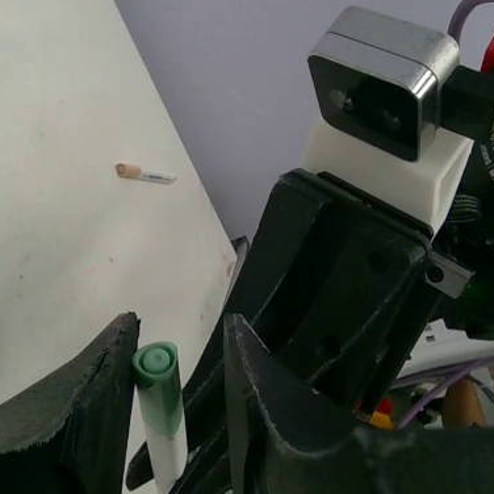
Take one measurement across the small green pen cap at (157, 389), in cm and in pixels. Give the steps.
Actual span ≈ 1.1 cm
Opposite edges: (138, 391), (180, 387)
Apparent span = √((180 − 138)² + (391 − 387)²) = 42 px
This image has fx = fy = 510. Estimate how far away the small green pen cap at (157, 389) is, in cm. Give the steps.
Depth = focal length × actual span ÷ apparent span = 510 × 1.1 ÷ 42 = 13.4 cm
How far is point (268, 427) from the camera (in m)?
0.072
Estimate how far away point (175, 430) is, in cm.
14.7
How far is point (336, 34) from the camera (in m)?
0.160
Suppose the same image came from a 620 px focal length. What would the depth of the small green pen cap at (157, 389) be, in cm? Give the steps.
Depth = focal length × actual span ÷ apparent span = 620 × 1.1 ÷ 42 = 16.2 cm
